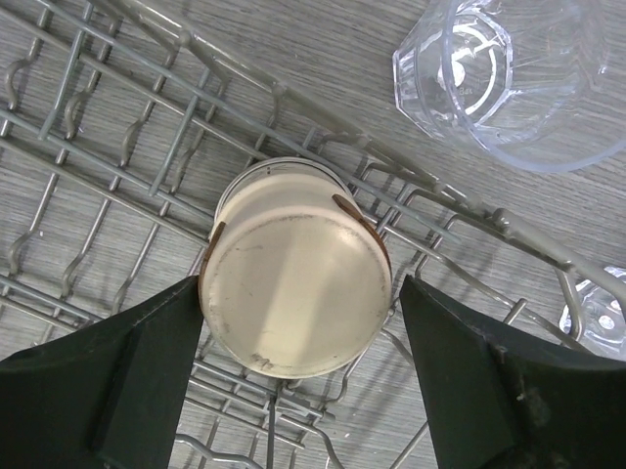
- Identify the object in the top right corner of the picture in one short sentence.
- It is a clear, faceted tumbler.
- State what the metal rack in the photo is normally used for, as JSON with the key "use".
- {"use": "holding dishes while they are washed or dried"}
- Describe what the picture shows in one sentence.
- A gripper with two dark fingers is around a cream-colored, cup-like object over a metal wire rack, with clear drinkware on the grey wood-grain surface nearby.
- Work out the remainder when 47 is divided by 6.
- The remainder is 5
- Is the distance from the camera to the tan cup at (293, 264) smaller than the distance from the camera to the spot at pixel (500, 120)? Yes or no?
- Yes.
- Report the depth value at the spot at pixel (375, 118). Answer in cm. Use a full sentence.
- The spot at pixel (375, 118) appears at a camera distance of 20.7 cm.
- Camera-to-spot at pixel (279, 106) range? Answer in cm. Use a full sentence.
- The z-distance from the camera to the spot at pixel (279, 106) is 20.0 cm.
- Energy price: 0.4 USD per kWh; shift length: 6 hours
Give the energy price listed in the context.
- 0.4 USD per kWh
